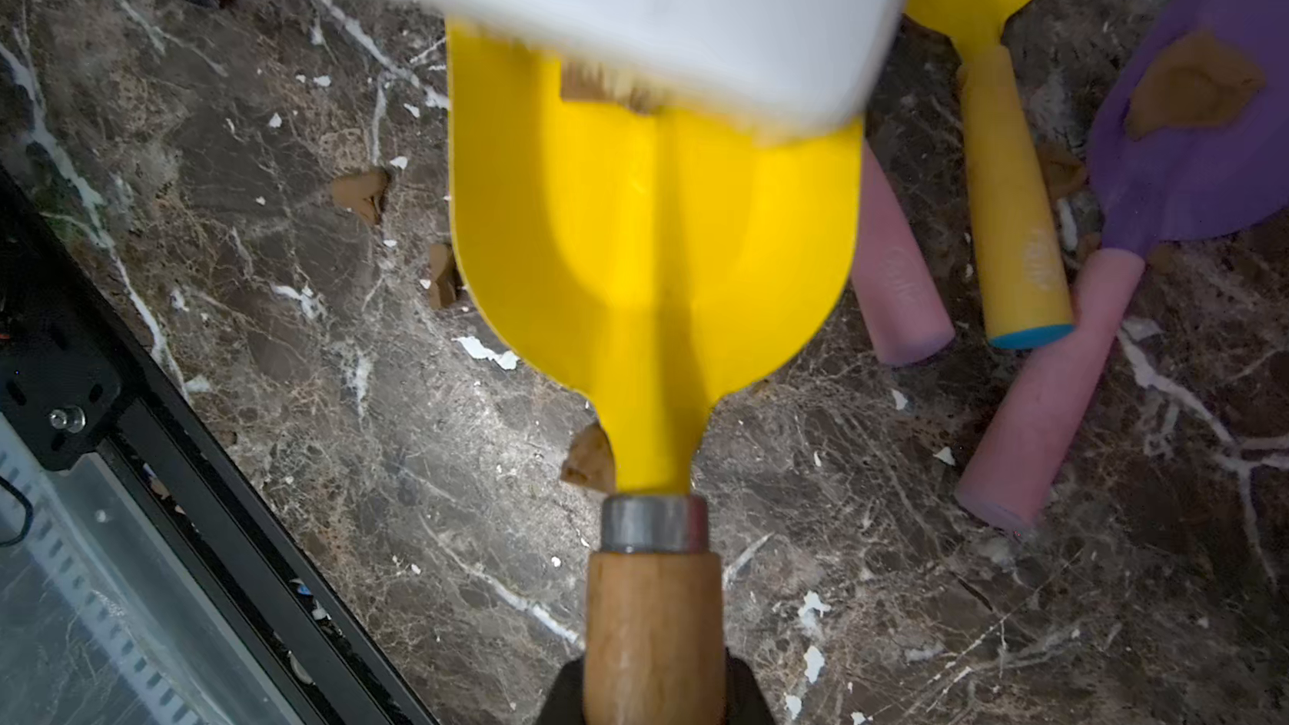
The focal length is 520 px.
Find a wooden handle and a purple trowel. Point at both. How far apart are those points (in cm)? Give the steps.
Wooden handle: pixel (656, 636), depth ≈ 7.0 cm
Purple trowel: pixel (1184, 185), depth ≈ 18.6 cm
Difference in the image plane ≈ 21.7 cm
Depth difference = 18.6 − 7.0 = 11.6 cm
Distance = √(difference in the image plane² + depth difference²) = √(21.7² + 11.6²) = 24.6 cm
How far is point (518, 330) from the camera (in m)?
0.086
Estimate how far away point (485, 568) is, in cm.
24.7
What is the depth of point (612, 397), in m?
0.086
